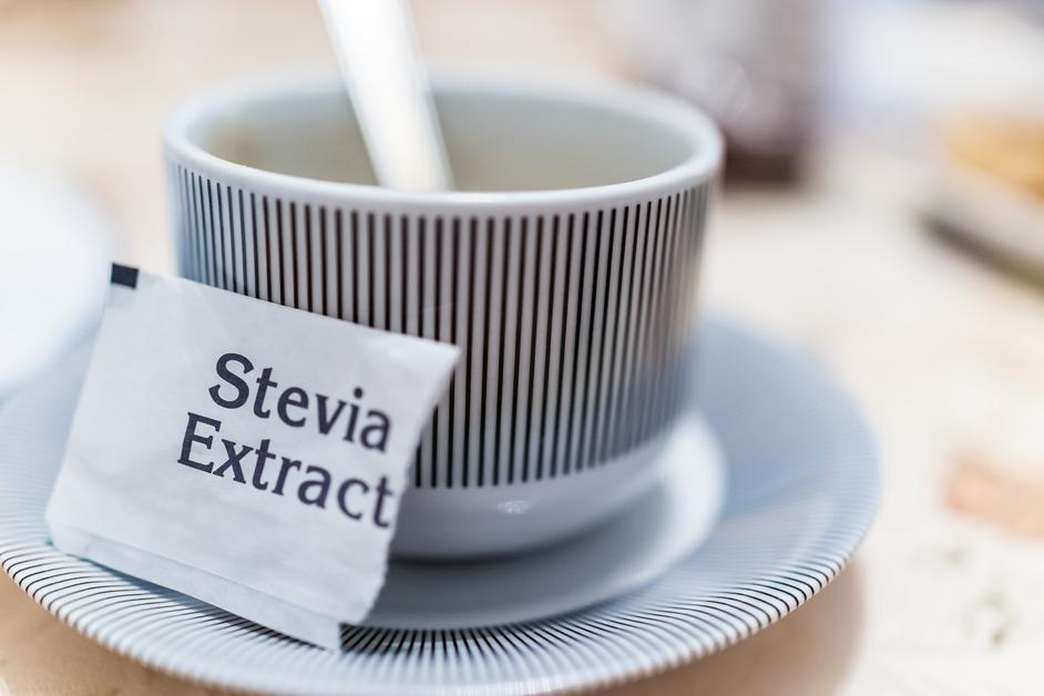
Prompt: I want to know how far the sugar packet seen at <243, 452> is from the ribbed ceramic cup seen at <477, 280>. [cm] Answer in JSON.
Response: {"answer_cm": 4.1}

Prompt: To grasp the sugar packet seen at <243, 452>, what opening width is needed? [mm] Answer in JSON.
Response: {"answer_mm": 47}

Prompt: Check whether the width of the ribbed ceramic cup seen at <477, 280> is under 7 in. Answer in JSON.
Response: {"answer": true}

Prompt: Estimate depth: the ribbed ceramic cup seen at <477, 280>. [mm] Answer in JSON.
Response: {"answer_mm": 216}

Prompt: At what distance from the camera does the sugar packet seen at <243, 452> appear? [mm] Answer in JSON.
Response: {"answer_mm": 216}

